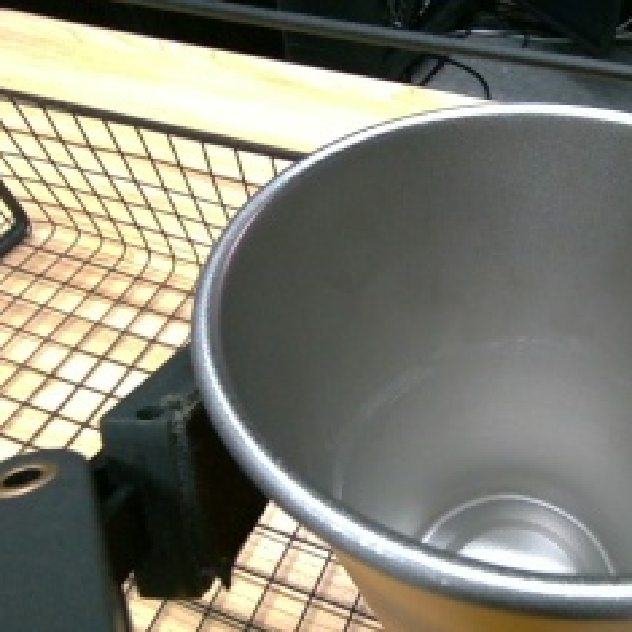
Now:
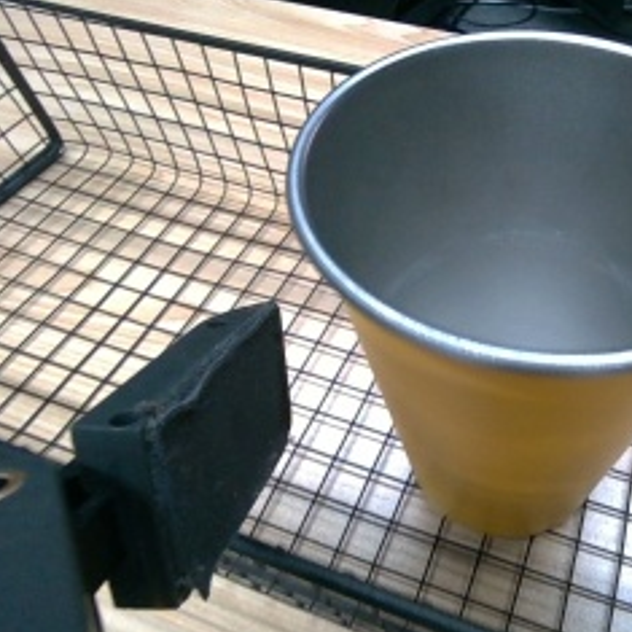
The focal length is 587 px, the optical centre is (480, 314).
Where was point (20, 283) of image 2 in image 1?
out of view
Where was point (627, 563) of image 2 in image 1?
out of view
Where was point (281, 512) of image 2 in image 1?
out of view
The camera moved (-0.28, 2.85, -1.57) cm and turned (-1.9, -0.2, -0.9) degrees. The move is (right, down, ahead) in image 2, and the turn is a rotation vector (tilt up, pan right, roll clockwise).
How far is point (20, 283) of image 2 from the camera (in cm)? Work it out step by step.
Match in image 1: out of view, so can't triangulate
Depth: about 23.0 cm
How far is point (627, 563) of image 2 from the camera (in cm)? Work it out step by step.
Match in image 1: out of view, so can't triangulate
Depth: about 16.9 cm
